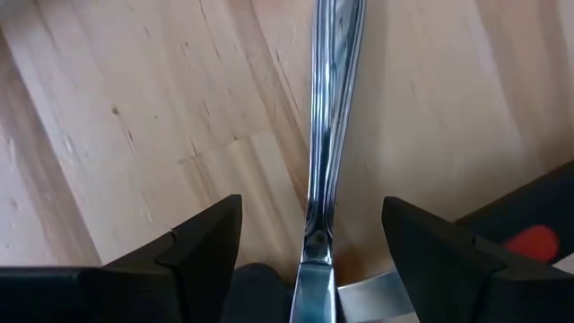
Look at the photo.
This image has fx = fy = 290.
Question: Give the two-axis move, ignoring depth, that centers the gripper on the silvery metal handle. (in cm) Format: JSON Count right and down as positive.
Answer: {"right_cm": 0.9, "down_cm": -7.2}

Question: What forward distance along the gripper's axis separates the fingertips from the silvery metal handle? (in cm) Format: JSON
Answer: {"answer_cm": 2.8}

